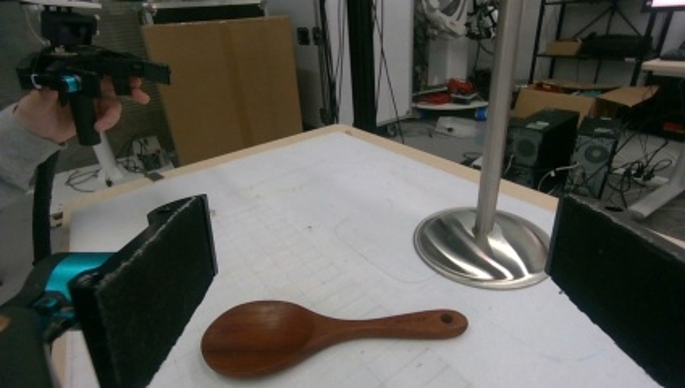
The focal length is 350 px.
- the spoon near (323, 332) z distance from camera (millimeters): 277
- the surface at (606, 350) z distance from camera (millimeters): 258
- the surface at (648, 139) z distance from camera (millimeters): 2194
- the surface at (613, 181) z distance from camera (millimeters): 1736
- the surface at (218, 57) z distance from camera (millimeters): 1813
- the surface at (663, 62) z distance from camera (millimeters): 1204
